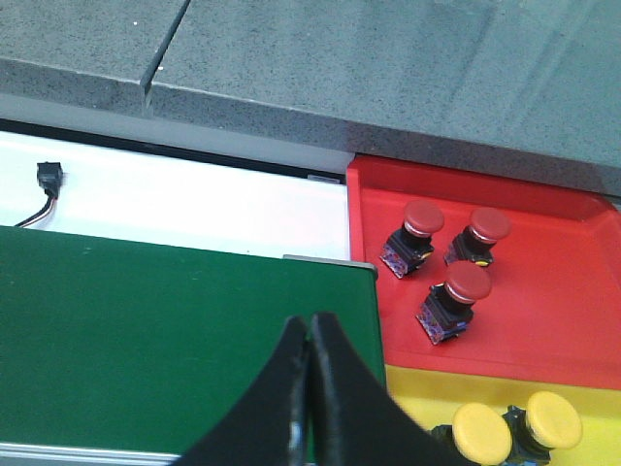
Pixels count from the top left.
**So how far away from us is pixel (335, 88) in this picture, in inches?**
20.2 in or so.

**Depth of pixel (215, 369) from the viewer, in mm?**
It's 311 mm away.

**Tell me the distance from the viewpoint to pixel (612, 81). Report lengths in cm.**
Close to 66.0 cm.

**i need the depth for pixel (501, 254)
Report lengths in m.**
0.522 m, roughly.

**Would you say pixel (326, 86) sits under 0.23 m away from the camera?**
no

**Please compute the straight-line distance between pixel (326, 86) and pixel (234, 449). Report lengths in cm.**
roughly 48.4 cm

